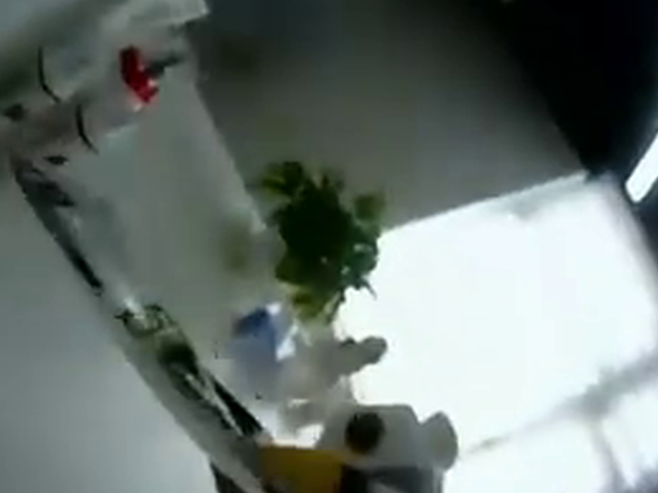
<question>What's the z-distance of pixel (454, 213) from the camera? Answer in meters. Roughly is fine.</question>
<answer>2.76 meters</answer>
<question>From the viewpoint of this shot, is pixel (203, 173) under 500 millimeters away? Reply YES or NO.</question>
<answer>NO</answer>
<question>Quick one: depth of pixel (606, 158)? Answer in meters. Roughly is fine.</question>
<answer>2.82 meters</answer>
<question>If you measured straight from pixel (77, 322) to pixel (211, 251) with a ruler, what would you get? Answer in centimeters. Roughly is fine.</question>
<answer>61 centimeters</answer>
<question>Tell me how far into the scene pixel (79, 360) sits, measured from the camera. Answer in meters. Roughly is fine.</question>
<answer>0.38 meters</answer>
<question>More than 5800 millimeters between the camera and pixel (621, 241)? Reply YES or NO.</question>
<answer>NO</answer>
